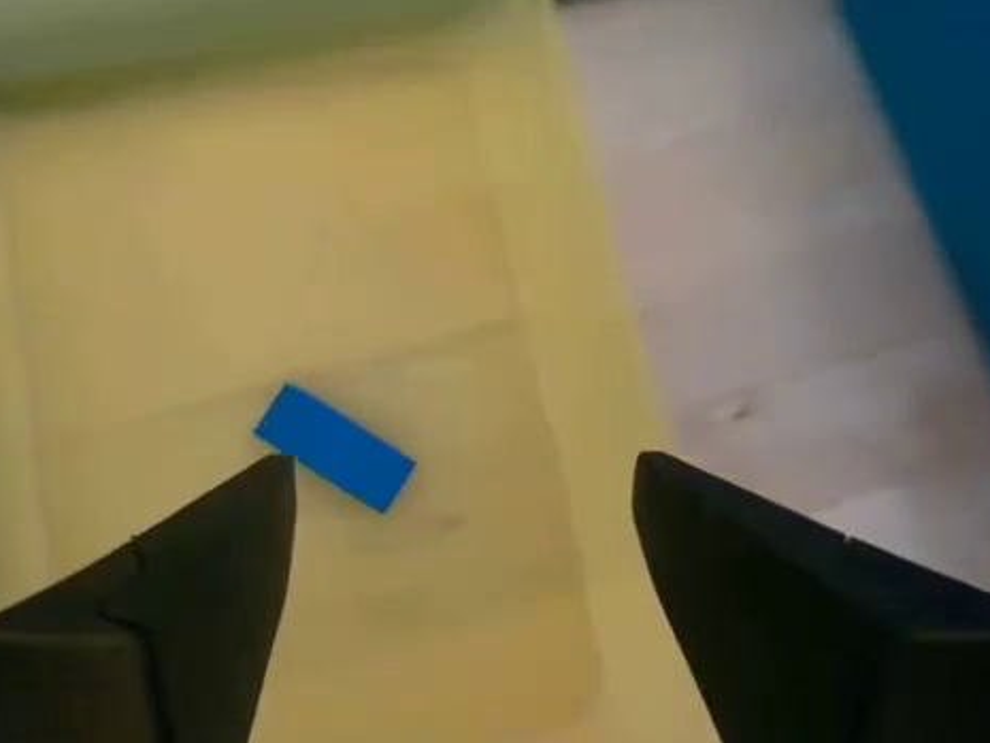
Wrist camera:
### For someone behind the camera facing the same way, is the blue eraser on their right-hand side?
no

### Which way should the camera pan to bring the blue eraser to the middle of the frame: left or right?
left

